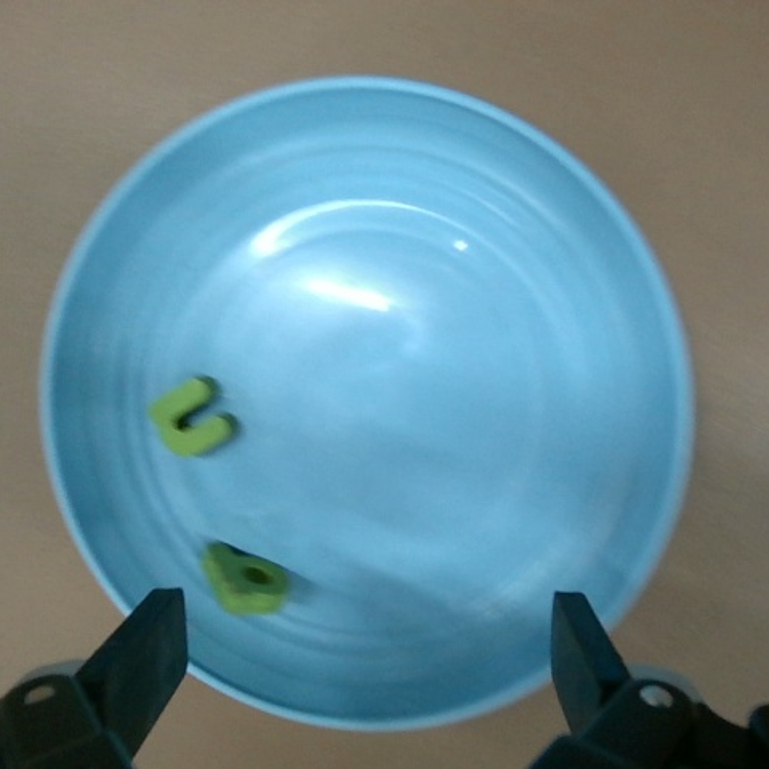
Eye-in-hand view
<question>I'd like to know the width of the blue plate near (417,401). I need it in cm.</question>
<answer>19.9 cm</answer>
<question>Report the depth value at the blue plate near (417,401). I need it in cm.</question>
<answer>20.5 cm</answer>
